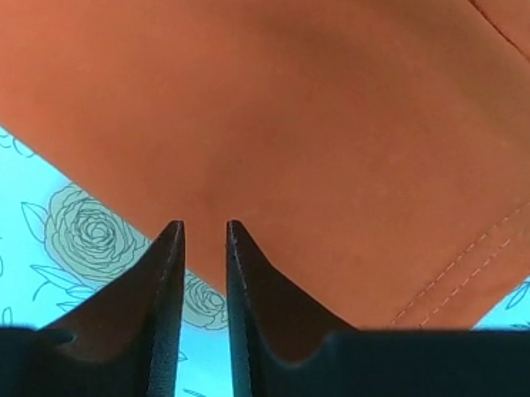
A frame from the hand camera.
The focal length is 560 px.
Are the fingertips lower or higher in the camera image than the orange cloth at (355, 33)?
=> Lower
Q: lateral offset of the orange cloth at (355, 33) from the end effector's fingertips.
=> Right by 1.5 inches
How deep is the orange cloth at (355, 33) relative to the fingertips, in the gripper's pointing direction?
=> 1.4 inches
